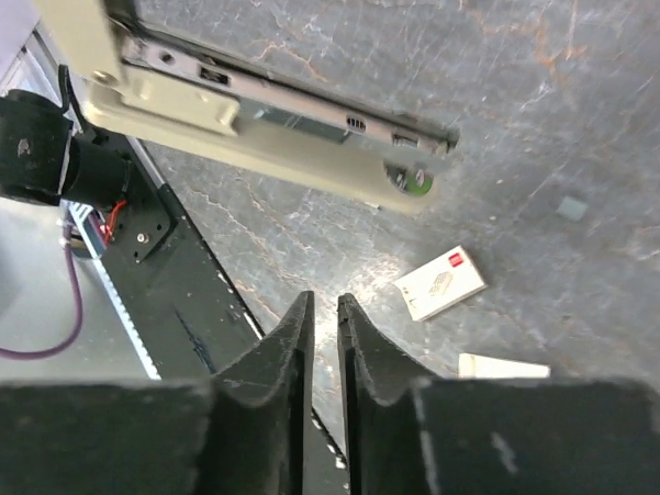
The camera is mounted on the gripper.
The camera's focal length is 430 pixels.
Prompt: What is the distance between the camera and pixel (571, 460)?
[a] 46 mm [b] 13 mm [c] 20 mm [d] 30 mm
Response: d

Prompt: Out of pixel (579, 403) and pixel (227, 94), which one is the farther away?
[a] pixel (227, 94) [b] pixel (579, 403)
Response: a

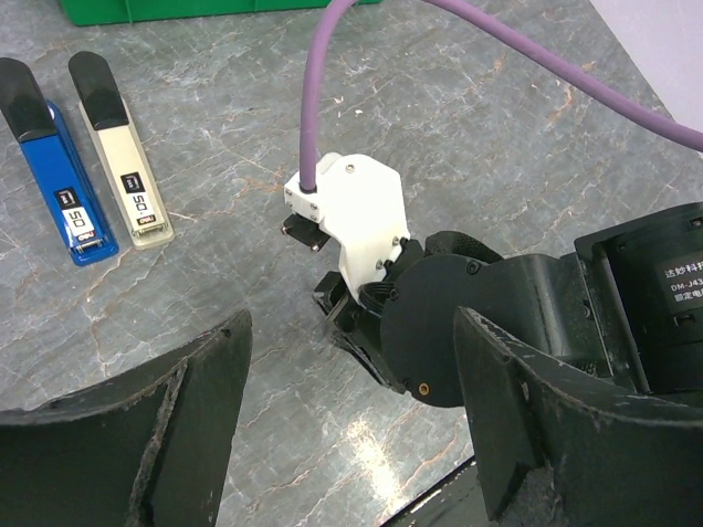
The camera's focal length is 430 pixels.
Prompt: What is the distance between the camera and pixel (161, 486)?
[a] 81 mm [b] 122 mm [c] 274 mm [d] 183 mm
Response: a

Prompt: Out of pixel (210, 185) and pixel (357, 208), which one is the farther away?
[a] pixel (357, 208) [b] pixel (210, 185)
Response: b

